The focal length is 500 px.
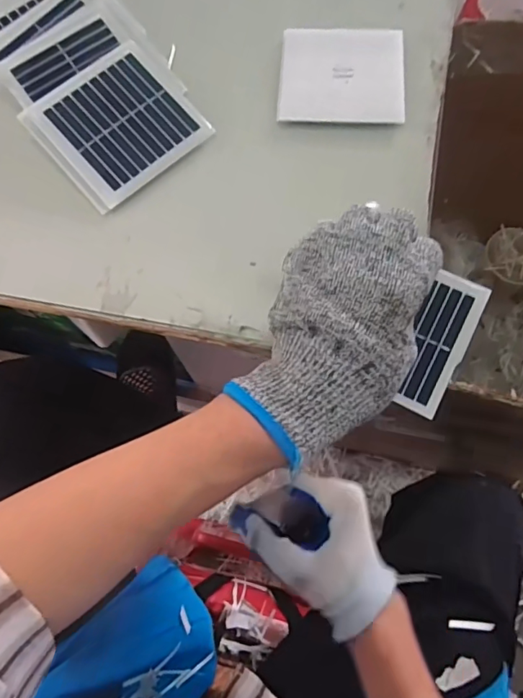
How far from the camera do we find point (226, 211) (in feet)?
1.183

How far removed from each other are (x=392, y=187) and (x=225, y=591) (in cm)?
43.4

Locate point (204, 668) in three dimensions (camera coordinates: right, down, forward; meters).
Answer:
(-0.043, 0.242, 0.378)

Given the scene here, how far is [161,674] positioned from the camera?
36.9 cm

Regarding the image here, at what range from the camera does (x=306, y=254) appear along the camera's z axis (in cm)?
28.0

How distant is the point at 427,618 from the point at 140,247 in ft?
1.271

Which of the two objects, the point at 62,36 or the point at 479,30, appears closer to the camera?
the point at 62,36

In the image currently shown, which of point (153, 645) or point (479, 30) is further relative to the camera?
point (479, 30)

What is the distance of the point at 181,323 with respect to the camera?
31.9cm

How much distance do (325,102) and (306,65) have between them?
0.116 feet

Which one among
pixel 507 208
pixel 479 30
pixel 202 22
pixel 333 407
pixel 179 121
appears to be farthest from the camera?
pixel 507 208

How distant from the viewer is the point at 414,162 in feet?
1.153

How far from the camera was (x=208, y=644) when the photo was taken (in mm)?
383

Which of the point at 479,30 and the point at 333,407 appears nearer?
the point at 333,407

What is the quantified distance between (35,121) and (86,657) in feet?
1.229

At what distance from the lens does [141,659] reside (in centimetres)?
35.8

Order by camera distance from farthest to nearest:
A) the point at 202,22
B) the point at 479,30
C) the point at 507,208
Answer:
the point at 507,208, the point at 202,22, the point at 479,30

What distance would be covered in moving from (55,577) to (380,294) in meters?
0.201

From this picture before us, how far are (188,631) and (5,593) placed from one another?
21.4 cm

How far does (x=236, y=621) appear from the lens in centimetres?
49.4

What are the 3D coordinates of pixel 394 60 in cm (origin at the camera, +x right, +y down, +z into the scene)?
(10.0, -21.7, 37.4)

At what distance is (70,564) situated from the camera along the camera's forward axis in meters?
0.223

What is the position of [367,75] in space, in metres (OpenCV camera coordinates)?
(0.079, -0.203, 0.371)
